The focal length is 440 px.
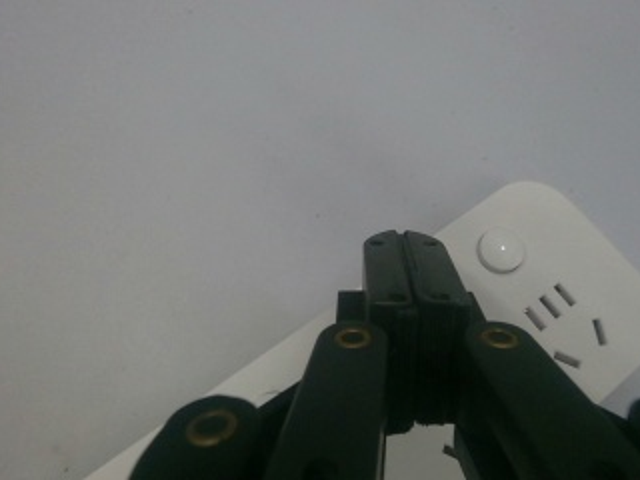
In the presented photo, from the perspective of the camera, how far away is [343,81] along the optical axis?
0.19 metres

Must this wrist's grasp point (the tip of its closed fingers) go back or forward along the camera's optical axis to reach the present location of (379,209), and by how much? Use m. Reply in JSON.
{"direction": "forward", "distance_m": 0.059}

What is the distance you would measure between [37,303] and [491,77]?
0.674 feet

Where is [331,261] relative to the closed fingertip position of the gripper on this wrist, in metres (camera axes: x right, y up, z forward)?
(-0.013, 0.001, 0.052)

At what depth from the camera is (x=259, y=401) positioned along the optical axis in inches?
4.53

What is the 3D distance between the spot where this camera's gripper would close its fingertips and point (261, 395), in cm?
4.7

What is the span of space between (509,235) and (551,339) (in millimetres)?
32

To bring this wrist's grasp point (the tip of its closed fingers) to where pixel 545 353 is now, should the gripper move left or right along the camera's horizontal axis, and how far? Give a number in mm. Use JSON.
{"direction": "right", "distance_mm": 18}

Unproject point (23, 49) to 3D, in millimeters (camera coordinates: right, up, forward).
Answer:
(-135, 87, 208)

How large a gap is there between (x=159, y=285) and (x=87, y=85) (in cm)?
10.2

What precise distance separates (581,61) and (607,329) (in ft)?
0.44

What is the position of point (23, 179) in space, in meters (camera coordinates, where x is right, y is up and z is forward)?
(-0.120, 0.025, 0.184)

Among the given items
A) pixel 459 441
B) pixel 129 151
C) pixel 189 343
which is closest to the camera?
pixel 459 441

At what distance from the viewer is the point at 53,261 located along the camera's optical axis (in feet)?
0.56

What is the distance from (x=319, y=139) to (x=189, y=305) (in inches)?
3.29

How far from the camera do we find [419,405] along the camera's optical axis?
7.7 cm

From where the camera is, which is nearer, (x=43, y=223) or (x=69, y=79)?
(x=43, y=223)

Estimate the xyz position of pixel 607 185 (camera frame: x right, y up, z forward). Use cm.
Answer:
(11.8, 2.3, 16.9)

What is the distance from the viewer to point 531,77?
0.19 m

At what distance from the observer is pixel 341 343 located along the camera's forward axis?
72 mm

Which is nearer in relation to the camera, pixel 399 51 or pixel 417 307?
pixel 417 307

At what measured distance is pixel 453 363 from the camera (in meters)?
0.08

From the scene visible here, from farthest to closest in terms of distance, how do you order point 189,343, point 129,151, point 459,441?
point 129,151 → point 189,343 → point 459,441

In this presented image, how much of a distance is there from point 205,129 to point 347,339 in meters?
0.14

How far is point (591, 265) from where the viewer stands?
12.7 centimetres

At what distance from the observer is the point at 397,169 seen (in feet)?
0.58
